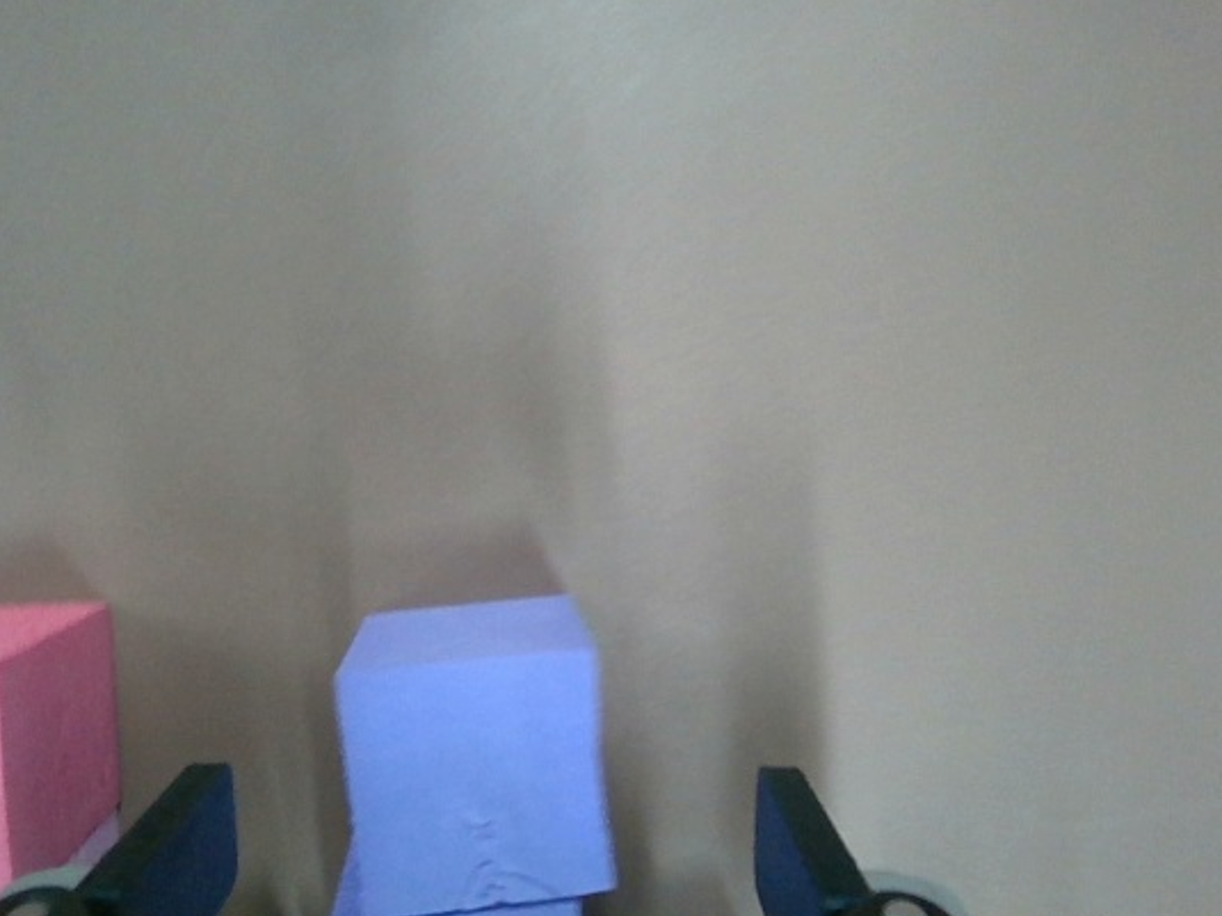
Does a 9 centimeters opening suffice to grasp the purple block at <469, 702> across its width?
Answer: Yes
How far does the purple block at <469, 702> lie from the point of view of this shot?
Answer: 19.8 centimeters
